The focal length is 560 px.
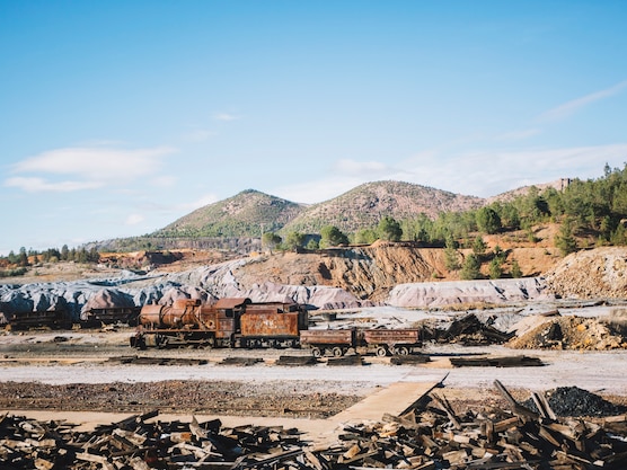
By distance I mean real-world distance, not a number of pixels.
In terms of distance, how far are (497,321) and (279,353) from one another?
1728 centimetres

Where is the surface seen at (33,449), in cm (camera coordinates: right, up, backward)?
(-809, -619, -1604)

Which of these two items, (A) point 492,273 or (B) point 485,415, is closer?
(B) point 485,415

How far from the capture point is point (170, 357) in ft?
118

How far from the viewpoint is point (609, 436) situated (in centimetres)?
1527

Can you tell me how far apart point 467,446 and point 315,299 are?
5758 centimetres

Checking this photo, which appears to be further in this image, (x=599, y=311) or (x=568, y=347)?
(x=599, y=311)

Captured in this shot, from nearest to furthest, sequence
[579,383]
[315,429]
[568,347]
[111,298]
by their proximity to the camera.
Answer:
1. [315,429]
2. [579,383]
3. [568,347]
4. [111,298]

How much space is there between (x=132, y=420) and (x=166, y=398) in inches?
253

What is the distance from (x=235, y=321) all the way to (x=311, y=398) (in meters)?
16.1

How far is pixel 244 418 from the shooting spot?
65.2 feet

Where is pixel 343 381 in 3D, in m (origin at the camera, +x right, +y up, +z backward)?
(1.40, -6.90, -26.50)

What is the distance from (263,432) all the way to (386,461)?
4386mm

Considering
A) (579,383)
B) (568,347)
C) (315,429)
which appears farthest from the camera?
(568,347)

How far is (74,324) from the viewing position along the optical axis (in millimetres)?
57156

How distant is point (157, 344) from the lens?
1586 inches

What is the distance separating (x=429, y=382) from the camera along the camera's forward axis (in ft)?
81.6

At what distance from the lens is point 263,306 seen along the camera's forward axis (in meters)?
38.7

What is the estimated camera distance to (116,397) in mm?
24809

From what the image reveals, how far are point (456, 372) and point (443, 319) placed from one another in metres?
24.8

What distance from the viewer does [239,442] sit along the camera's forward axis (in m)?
15.9

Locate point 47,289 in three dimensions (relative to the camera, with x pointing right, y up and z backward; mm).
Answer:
(-34307, -7005, -71810)

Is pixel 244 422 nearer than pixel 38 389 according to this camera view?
Yes
